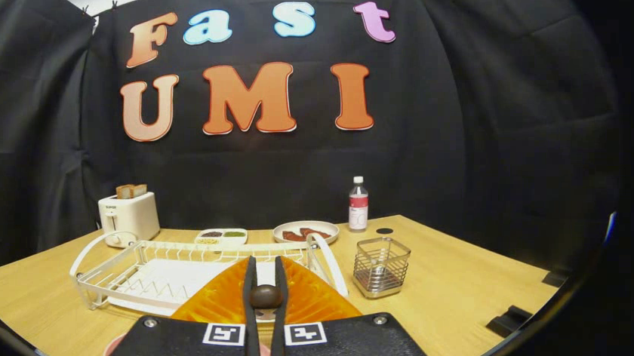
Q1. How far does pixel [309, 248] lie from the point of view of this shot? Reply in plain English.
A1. Seen from the camera, pixel [309, 248] lies at a depth of 0.488 metres.

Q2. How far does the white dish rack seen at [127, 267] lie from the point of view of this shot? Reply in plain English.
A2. Seen from the camera, the white dish rack seen at [127, 267] lies at a depth of 0.389 metres.

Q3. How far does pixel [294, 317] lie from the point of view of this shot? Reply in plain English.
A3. Seen from the camera, pixel [294, 317] lies at a depth of 0.086 metres.

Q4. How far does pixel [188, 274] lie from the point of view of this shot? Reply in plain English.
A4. Seen from the camera, pixel [188, 274] lies at a depth of 0.417 metres.

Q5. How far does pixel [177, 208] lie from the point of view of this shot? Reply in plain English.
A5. Seen from the camera, pixel [177, 208] lies at a depth of 0.805 metres.

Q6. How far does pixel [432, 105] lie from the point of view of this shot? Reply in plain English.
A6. Seen from the camera, pixel [432, 105] lies at a depth of 0.929 metres.

